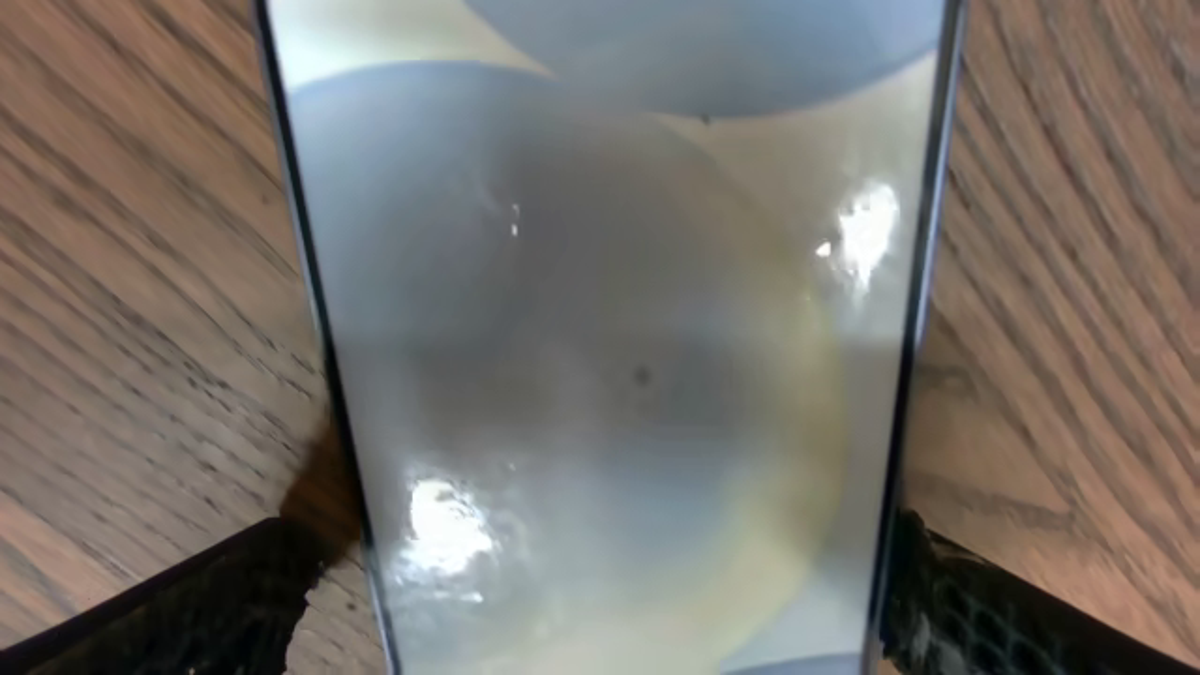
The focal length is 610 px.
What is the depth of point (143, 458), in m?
0.09
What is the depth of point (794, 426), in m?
0.09
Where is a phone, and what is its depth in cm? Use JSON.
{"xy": [614, 184], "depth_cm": 7.9}
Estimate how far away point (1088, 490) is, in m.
0.10
